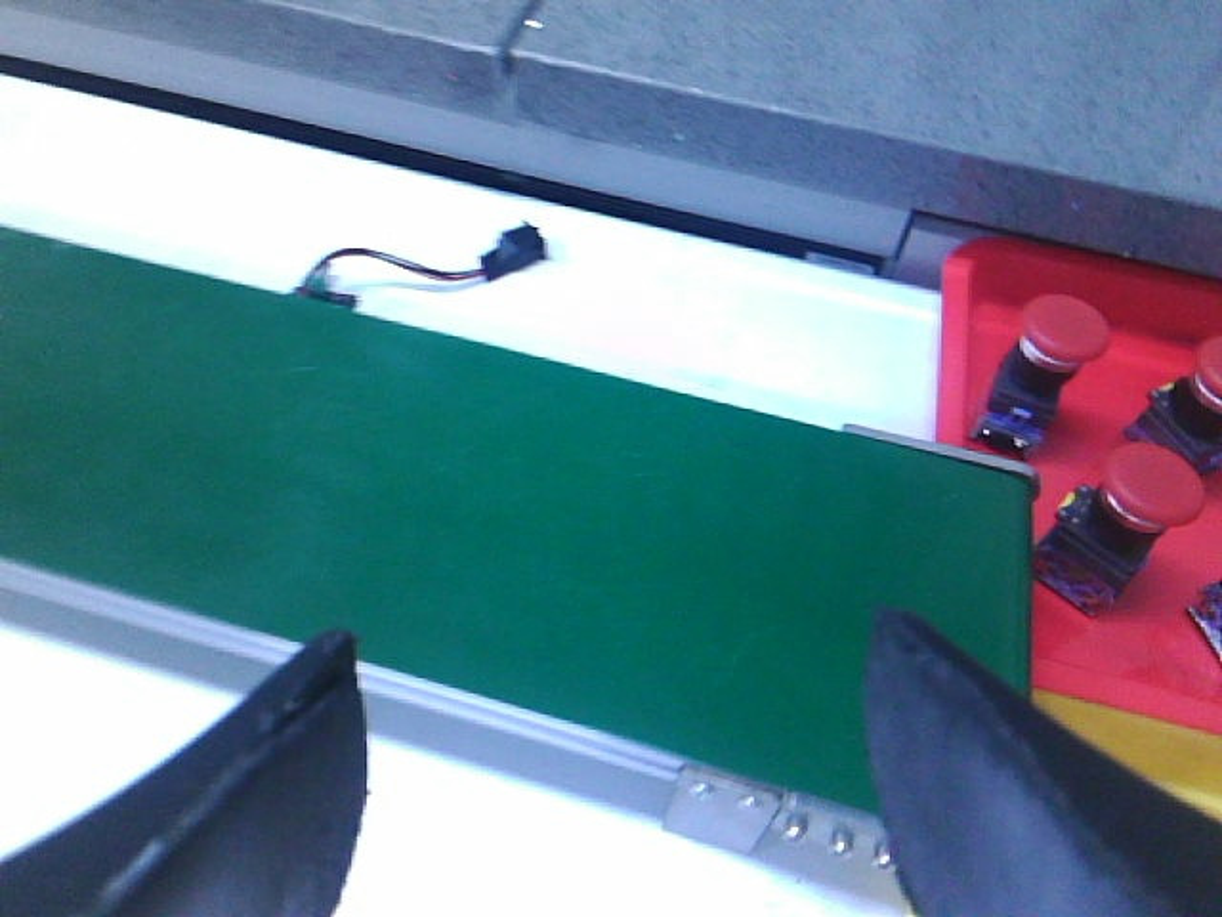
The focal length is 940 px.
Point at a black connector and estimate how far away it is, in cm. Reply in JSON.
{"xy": [520, 247], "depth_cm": 51.9}
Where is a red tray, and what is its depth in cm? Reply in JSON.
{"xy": [1138, 658], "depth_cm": 40.3}
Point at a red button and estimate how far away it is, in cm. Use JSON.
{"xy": [1156, 488], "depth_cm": 36.5}
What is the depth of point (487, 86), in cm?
50.1
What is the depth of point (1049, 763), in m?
0.08
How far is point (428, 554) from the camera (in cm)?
33.8
